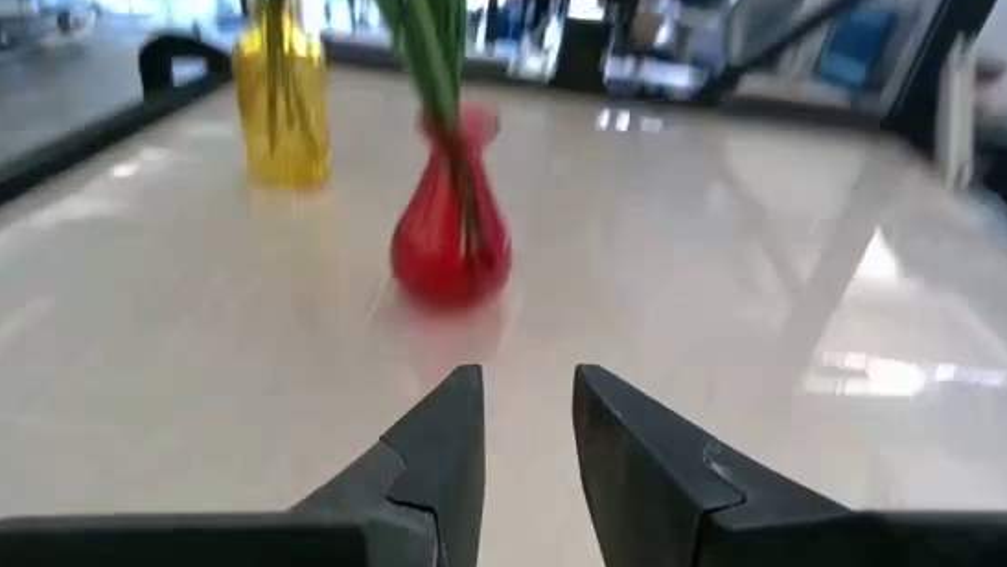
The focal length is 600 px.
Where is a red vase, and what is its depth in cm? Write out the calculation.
Location: (450, 273)
Endpoints: (438, 134), (456, 306)
Apparent size = sqrt((456 - 438)^2 + (306 - 134)^2) = 173 px
Physical size ≈ 9.1 cm
Distance = focal length * physical size / apparent size = 600 * 9.1 / 173 = 31.6 cm
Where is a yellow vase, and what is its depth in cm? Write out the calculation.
Location: (277, 74)
Endpoints: (276, 10), (286, 187)
Apparent size = sqrt((286 - 276)^2 + (187 - 10)^2) = 177 px
Physical size ≈ 12.2 cm
Distance = focal length * physical size / apparent size = 600 * 12.2 / 177 = 41.4 cm
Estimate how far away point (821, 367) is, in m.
0.335
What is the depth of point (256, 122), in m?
0.422
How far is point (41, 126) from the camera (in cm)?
246.4
